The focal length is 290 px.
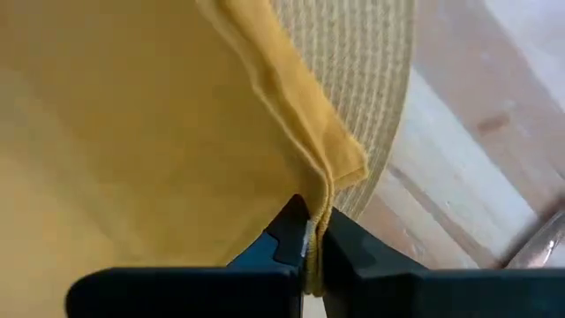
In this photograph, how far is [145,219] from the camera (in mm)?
150

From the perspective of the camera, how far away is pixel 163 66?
0.133 meters

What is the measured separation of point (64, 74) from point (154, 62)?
43mm

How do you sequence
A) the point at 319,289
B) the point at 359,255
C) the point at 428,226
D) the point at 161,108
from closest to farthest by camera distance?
1. the point at 359,255
2. the point at 319,289
3. the point at 161,108
4. the point at 428,226

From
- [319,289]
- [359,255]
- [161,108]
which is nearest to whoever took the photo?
[359,255]

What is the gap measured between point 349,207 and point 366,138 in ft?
0.125

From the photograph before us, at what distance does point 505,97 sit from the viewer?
147mm

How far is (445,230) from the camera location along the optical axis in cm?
16.1

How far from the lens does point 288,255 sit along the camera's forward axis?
0.062 meters

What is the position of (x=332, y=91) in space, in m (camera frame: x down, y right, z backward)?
(-0.034, 0.025, -0.142)

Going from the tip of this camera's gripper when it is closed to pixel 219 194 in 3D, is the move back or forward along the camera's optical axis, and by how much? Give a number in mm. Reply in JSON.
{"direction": "forward", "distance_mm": 38}

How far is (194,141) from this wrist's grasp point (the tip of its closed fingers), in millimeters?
68

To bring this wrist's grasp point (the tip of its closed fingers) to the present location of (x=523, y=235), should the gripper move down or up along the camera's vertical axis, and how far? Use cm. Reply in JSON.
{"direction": "down", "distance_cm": 2.4}

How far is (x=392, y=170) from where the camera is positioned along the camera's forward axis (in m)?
0.152

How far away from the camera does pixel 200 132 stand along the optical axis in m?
0.140

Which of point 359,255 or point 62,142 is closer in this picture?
point 359,255

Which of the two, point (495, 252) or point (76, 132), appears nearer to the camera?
point (76, 132)

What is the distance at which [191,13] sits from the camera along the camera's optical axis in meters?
0.128

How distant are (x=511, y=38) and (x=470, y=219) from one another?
3.77 inches

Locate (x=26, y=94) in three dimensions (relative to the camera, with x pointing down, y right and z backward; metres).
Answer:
(-0.031, -0.120, -0.134)

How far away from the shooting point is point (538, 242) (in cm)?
16.5

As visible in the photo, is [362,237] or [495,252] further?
[495,252]

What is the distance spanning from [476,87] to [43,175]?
0.733 feet

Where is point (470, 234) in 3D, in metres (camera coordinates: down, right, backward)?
(0.042, 0.107, -0.162)

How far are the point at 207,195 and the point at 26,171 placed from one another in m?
0.090

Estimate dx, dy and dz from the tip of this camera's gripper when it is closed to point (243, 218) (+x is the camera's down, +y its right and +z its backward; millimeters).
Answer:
(11, -31, -40)

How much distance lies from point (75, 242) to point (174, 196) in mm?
60
